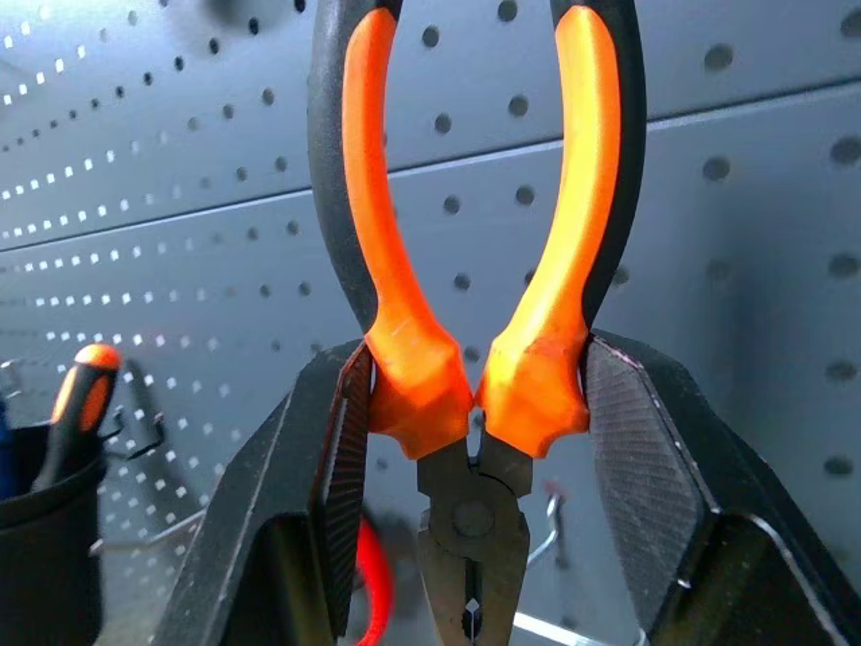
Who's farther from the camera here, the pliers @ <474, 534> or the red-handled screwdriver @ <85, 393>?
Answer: The red-handled screwdriver.
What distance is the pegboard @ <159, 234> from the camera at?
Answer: Around 269mm.
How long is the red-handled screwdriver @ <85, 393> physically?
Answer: Around 70mm.
